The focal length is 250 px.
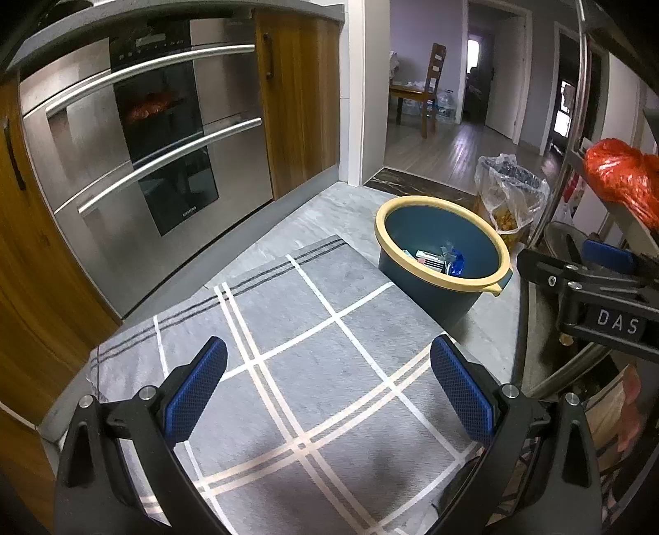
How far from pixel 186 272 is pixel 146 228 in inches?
7.37

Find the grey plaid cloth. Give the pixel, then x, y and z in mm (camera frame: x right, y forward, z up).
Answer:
(305, 371), at (-24, 283, -120)

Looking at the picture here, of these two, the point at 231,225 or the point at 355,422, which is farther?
the point at 231,225

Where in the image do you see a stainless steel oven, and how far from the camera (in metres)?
(144, 136), 0.361 metres

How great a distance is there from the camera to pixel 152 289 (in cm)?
52.8

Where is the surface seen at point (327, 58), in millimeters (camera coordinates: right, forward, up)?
(6, 690, 774)

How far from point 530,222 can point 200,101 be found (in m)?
0.950

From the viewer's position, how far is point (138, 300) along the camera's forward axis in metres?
0.496

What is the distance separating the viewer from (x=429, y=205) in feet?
1.620

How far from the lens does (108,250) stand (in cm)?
38.7

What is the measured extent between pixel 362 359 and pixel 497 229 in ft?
2.177

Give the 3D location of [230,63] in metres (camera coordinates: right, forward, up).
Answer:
(-0.232, 0.428, 0.500)

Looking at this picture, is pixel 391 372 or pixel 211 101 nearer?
pixel 391 372

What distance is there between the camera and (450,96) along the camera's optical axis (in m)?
2.297

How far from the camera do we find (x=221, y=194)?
2.028 feet

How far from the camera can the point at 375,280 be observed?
37.8 centimetres

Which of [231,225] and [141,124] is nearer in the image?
[141,124]

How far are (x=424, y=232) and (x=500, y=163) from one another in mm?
492

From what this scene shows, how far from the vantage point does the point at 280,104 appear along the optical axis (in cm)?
63.6
